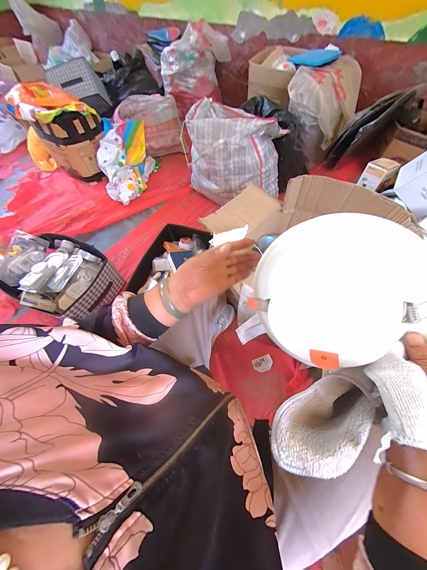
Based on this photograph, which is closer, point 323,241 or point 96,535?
point 96,535

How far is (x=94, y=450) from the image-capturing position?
16.3cm

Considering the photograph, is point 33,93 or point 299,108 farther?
point 33,93

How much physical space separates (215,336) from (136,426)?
603mm

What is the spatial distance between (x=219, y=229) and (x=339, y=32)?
1627 millimetres

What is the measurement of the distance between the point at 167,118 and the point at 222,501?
1.948m

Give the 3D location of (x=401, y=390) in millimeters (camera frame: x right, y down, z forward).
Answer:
(137, 77, 149)

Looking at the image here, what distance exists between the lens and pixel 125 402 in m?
0.225

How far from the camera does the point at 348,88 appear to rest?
3.872 feet

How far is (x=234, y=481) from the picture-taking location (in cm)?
22.1

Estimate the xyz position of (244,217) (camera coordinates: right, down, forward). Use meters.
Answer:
(0.106, -0.233, 0.705)

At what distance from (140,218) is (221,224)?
2.563 ft

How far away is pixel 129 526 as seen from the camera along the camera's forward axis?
13.9 centimetres

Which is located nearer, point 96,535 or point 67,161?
point 96,535

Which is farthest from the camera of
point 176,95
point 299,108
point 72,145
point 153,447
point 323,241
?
point 176,95

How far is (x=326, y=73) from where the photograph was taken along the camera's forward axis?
1134 millimetres

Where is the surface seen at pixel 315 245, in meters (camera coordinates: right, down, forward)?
(0.119, -0.047, 0.239)

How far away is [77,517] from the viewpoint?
0.125 meters

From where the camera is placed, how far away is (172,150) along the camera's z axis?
1.560 m

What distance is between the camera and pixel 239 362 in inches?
32.98

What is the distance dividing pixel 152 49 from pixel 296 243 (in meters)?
2.424

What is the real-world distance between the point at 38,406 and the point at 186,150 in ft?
5.613

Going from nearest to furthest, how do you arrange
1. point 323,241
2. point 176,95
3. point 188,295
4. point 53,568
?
point 53,568
point 323,241
point 188,295
point 176,95
